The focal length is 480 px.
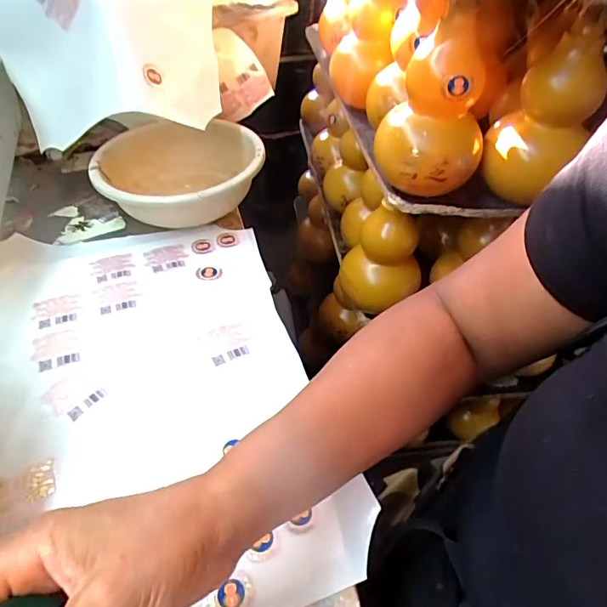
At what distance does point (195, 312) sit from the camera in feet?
1.526

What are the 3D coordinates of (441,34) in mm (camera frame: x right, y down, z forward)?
(116, -225, 404)

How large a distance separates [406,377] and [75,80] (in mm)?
483

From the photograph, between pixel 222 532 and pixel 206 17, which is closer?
pixel 222 532

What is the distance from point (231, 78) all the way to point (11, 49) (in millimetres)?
241

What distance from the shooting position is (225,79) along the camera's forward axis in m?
0.603

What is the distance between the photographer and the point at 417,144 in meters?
0.437

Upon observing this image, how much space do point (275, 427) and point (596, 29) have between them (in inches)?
15.92

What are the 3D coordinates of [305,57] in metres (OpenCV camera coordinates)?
(0.006, -0.642, 1.258)

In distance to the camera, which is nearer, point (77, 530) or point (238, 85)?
point (77, 530)

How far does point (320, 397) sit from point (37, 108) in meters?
0.488

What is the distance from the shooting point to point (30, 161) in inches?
26.27

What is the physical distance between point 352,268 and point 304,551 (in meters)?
0.350

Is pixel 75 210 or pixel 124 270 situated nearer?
pixel 124 270

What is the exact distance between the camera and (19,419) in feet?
1.258

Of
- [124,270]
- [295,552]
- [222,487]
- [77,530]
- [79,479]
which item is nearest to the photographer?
[77,530]

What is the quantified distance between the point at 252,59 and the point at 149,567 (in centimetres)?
59.6

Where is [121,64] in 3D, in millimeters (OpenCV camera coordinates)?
(-187, -246, 496)

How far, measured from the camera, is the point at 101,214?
1.901 ft

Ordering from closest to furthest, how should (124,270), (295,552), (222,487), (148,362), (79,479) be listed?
(222,487)
(295,552)
(79,479)
(148,362)
(124,270)

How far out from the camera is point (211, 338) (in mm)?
442

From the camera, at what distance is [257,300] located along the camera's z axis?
47.2 centimetres

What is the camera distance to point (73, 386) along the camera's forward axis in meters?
0.398
